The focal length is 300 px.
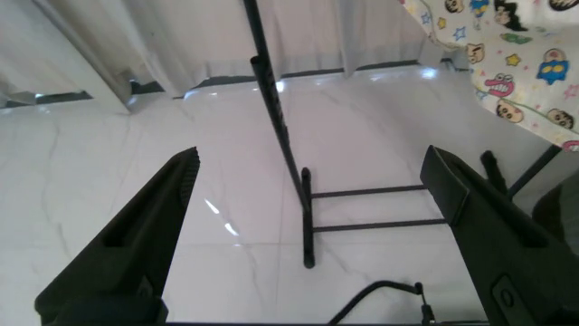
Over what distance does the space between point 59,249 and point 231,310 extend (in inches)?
32.89

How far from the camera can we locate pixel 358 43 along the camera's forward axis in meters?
1.375

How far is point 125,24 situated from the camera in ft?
4.081

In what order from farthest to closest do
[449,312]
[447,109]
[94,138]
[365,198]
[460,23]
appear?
[94,138] > [447,109] > [365,198] > [449,312] > [460,23]

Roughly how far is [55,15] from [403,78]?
5.134ft

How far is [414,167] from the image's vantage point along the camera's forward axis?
116.8cm

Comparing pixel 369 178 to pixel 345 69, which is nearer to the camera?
pixel 369 178

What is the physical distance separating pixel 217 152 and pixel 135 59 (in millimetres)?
682

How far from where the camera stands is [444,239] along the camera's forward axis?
1015 millimetres

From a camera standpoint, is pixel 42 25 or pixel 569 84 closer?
pixel 569 84

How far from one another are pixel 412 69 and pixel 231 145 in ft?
3.151

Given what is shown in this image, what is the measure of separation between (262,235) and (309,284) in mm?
252

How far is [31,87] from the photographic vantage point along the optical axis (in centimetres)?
163.0

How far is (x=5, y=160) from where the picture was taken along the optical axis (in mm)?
1576

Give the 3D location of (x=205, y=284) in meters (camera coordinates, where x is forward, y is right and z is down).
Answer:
(1.065, -0.300, 0.436)

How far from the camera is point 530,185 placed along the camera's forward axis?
1.055 metres

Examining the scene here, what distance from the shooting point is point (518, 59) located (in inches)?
20.54

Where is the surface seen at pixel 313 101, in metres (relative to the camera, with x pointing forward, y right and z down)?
(1.435, 0.126, -0.313)

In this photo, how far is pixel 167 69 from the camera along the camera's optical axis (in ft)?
4.778

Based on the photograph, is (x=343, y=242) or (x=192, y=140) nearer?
(x=343, y=242)

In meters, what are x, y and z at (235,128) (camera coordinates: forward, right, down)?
(1.430, -0.255, -0.184)

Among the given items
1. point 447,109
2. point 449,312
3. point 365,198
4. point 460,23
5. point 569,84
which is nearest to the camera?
point 569,84

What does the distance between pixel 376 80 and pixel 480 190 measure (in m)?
1.406
